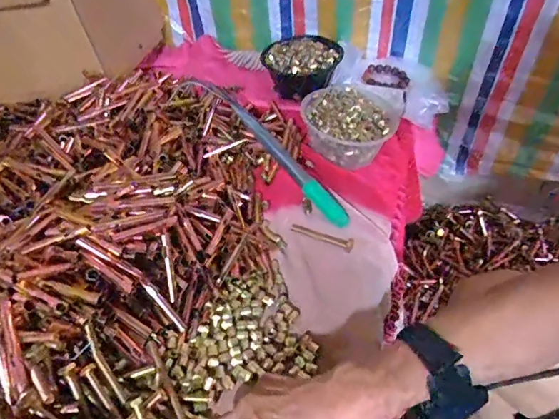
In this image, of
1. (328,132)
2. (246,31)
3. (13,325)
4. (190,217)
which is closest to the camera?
(13,325)

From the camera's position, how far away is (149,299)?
1.679ft

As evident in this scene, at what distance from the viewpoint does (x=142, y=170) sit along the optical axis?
0.605 metres

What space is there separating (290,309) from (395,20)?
655mm

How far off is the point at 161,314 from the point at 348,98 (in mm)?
477

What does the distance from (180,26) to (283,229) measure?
24.94 inches

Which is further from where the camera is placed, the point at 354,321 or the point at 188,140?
the point at 188,140

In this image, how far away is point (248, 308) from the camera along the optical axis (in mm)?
549

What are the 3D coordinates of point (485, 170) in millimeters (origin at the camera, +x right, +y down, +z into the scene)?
(513, -97, 1101)

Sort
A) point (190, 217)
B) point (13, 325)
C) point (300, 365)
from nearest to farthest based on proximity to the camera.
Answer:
1. point (13, 325)
2. point (300, 365)
3. point (190, 217)

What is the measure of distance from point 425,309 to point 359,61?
538mm

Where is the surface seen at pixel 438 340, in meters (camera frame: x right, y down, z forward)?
(0.134, 0.110, 0.377)

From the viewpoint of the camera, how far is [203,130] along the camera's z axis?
740mm

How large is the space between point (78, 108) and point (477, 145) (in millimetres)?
876

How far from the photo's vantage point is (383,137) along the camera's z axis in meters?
0.717

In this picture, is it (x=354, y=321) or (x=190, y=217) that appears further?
(x=190, y=217)

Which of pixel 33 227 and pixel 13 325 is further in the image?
pixel 33 227

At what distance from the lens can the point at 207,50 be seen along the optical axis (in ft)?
3.230

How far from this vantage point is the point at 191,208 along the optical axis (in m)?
0.592

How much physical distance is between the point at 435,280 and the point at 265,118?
0.523 metres

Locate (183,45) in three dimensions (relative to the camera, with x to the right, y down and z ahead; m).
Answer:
(-0.228, -0.392, 1.011)

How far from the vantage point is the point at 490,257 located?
107.7cm

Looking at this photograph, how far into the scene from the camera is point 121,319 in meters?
0.492
